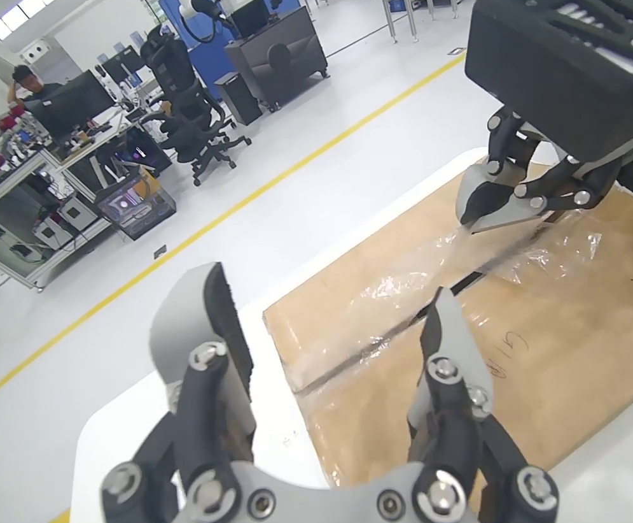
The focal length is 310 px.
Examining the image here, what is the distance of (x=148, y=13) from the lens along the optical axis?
466.2cm

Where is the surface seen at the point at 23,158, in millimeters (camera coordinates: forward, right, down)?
(2663, -2570, -907)

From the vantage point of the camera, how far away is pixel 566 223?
23.4 centimetres

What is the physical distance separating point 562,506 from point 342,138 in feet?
8.031

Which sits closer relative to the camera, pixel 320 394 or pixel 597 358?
pixel 597 358

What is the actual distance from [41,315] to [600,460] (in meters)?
3.525

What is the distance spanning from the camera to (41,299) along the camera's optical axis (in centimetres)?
282.4

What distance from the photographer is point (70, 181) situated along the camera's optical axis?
2717 mm

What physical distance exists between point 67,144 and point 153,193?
3.085 ft

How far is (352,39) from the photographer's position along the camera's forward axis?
4.114m

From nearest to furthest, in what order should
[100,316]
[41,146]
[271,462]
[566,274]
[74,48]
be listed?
[566,274]
[271,462]
[100,316]
[41,146]
[74,48]

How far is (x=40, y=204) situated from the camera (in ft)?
9.998

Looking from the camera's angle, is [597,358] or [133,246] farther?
[133,246]

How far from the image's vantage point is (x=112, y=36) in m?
4.726

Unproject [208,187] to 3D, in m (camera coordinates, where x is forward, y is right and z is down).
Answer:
(2.839, -0.977, -0.664)

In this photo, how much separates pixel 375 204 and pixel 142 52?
2.352 m

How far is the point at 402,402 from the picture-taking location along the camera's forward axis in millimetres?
200

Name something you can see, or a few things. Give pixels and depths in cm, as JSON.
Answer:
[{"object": "loose tape strip", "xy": [435, 250], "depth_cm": 27.9}]
